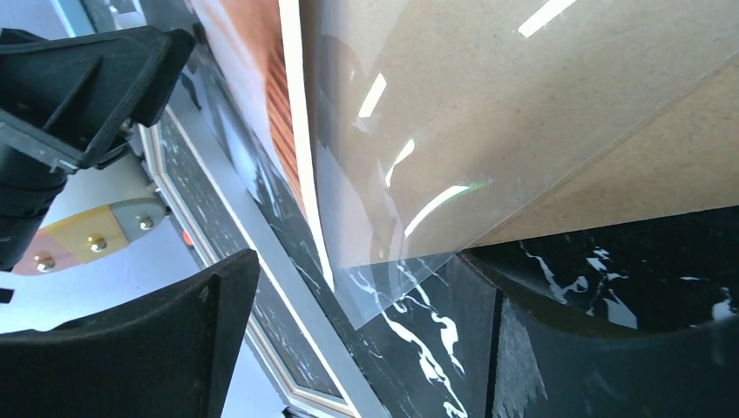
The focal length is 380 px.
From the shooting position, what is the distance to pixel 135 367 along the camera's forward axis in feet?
0.228

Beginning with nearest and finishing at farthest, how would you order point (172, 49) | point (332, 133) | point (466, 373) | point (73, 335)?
point (73, 335) → point (466, 373) → point (332, 133) → point (172, 49)

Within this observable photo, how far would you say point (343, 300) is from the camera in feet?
0.879

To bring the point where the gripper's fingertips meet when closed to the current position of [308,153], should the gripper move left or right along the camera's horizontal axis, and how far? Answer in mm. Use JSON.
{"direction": "left", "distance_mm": 23}

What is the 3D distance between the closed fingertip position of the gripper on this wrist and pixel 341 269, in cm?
9.8

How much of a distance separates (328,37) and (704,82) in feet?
0.387

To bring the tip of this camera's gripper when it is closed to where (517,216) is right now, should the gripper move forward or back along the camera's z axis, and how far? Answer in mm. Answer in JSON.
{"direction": "back", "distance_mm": 29}

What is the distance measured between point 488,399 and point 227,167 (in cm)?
28.9

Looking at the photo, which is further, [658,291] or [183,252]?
[183,252]

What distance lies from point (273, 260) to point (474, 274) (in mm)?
240

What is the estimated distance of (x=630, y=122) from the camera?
0.084 meters

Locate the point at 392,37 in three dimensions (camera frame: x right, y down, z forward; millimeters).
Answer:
(7, -57, 123)

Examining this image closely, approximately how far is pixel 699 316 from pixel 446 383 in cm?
14.5

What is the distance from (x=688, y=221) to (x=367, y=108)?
0.350ft

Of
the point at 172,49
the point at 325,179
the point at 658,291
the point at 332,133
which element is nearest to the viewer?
the point at 658,291

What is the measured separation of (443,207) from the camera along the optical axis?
144 mm

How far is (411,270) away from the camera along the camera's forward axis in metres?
0.184

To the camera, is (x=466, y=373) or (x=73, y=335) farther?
(x=466, y=373)

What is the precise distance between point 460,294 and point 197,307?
80 mm

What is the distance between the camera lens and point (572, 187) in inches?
4.00

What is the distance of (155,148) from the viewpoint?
53.3 centimetres

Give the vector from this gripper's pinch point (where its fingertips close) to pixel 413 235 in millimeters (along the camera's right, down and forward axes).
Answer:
(27, -8, 18)

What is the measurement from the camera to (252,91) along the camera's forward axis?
0.218m

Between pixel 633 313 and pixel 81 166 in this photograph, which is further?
pixel 81 166

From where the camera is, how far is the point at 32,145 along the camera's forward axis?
0.659 feet

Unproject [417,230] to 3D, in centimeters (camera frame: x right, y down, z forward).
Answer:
(2.1, 0.8, 16.3)

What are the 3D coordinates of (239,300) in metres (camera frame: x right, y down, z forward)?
(-0.044, 0.029, 0.125)
